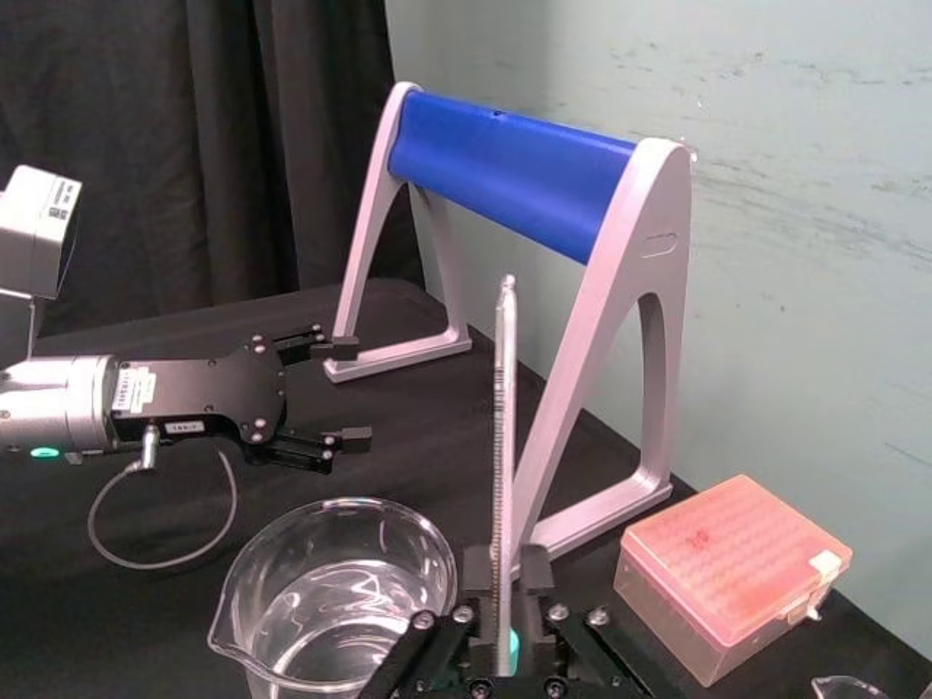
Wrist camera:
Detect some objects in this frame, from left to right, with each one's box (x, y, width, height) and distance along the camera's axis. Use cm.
1. clear glass beaker: [208, 498, 249, 201]; 27.7 cm
2. blue and white rack: [325, 83, 365, 473]; 29.5 cm
3. orange pipette tip box: [615, 475, 237, 211]; 32.7 cm

